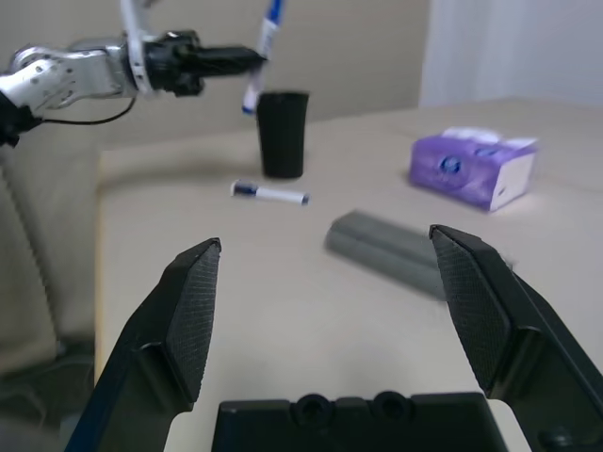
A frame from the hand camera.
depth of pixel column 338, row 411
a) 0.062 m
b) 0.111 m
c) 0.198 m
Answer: a
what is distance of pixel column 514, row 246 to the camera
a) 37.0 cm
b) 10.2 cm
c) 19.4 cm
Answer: a
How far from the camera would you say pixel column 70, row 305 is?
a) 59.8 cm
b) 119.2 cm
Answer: b
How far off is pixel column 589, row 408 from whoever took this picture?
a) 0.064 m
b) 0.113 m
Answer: a
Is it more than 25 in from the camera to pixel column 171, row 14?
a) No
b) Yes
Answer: b
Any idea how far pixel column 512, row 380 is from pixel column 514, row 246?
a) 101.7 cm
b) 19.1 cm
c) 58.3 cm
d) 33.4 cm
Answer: d
